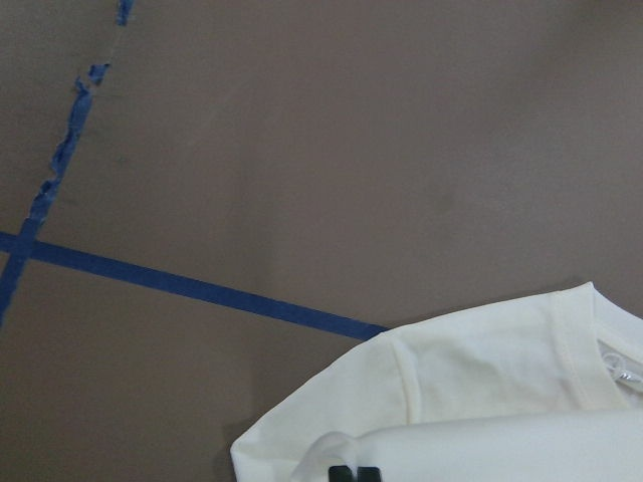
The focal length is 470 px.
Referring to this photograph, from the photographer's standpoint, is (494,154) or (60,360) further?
(494,154)

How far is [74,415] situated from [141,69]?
19.4 cm

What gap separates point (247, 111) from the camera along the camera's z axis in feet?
0.914

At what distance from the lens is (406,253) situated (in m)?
0.272

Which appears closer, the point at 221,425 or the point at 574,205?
the point at 221,425

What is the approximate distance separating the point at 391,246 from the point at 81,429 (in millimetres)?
187

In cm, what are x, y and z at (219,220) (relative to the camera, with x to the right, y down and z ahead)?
(-5.7, -1.3, 26.2)

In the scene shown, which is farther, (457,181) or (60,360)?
(457,181)

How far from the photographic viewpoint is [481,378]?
0.256 m

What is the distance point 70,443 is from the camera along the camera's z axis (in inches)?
8.97

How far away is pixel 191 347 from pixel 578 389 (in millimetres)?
215

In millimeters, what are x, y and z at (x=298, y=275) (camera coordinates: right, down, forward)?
(-13, 18, 261)

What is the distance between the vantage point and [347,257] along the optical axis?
0.267 meters

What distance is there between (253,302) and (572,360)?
7.17 inches

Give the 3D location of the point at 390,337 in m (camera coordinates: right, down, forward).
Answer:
(0.037, 0.051, 0.254)

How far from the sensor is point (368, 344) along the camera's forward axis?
0.830ft

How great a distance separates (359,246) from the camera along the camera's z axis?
10.60 inches

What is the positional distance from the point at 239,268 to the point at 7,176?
135mm

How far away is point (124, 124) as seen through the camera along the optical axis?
0.878 feet

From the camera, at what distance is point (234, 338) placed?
249 mm

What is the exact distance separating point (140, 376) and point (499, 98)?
271 mm
